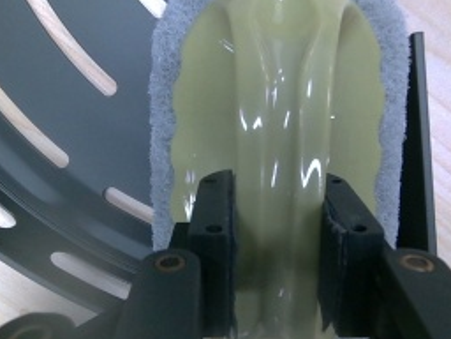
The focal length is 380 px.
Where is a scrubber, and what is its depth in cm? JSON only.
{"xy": [280, 52], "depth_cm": 8.4}
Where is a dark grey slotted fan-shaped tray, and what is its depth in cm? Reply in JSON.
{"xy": [71, 223], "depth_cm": 18.2}
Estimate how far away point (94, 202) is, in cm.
18.1
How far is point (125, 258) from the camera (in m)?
0.186
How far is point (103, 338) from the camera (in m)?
0.064
